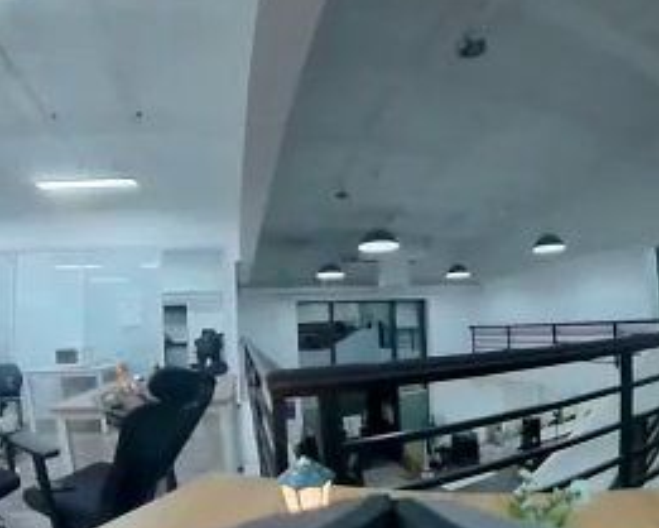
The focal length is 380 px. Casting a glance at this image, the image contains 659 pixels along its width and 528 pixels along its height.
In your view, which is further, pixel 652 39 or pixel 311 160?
pixel 311 160

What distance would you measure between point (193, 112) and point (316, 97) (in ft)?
4.881

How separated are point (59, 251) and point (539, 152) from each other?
6556mm

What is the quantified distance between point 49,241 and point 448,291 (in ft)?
22.017

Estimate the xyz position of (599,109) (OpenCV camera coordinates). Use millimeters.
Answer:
(3006, -1873, 3591)

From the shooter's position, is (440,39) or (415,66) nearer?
(440,39)

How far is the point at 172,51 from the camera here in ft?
10.625

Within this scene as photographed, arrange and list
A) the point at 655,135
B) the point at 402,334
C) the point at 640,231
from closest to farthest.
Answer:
the point at 655,135
the point at 640,231
the point at 402,334

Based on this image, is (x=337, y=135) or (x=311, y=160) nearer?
(x=337, y=135)

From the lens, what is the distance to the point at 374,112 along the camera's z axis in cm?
404.1

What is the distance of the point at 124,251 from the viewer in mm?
5018

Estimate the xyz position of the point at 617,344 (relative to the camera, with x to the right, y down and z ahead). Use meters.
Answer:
(1.239, 0.332, 1.332)

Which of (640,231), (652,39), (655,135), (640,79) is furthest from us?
(640,231)

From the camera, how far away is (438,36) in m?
2.921

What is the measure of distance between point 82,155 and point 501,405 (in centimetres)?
942.2

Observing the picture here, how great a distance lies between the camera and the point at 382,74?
343.6 cm

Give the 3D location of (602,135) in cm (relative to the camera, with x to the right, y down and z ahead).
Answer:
(342.9, -177.5, 407.1)

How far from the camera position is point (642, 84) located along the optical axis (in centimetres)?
304.2

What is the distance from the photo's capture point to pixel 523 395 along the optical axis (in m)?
7.724

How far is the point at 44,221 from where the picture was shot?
4.668m

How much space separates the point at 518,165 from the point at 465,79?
7.326 feet

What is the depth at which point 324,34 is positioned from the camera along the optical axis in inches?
116.68

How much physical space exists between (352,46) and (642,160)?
4.596m
